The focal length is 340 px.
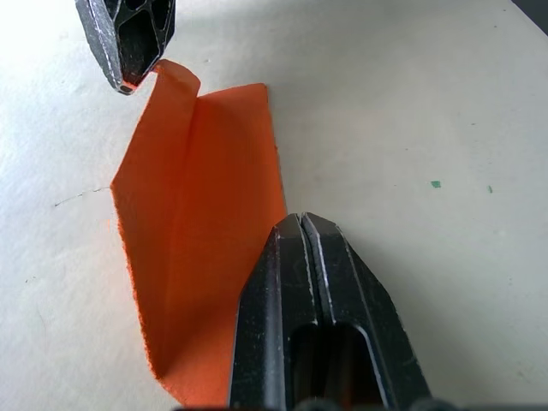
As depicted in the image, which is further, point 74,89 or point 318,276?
point 74,89

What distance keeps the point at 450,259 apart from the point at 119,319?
3.59 inches

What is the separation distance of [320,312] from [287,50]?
0.13 m

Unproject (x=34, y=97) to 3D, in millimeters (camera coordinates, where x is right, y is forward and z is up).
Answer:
(-114, 159, 51)

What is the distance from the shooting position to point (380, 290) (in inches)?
2.62

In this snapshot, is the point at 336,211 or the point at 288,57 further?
the point at 288,57

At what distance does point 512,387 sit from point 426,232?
0.134 feet

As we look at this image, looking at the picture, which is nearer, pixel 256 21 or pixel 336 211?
pixel 336 211

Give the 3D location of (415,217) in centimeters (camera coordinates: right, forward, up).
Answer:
(4.2, 9.9, -0.4)

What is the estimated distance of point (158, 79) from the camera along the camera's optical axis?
11.9 centimetres

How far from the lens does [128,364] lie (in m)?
0.08

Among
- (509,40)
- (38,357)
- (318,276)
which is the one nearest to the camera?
(318,276)

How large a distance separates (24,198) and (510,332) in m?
0.16

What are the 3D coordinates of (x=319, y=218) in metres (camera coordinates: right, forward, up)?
(0.012, 0.091, -0.004)

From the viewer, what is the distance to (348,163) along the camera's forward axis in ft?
0.37

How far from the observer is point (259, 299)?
0.06m

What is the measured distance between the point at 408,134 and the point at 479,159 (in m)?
0.02

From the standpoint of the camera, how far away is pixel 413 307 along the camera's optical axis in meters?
0.09

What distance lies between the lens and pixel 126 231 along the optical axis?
0.08 metres

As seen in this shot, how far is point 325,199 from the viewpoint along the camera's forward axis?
4.22 inches

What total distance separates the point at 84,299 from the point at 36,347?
0.02 m

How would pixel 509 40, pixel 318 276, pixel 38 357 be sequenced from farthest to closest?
1. pixel 509 40
2. pixel 38 357
3. pixel 318 276

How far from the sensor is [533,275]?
86 mm
